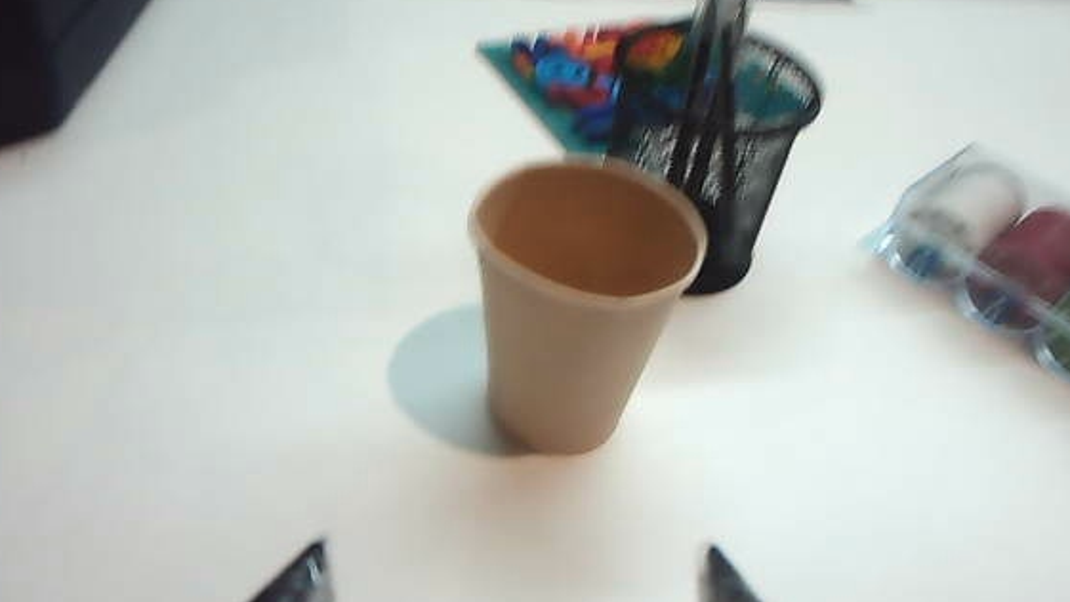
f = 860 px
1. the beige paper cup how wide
0.065 m
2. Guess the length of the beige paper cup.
0.103 m
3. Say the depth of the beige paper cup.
0.324 m
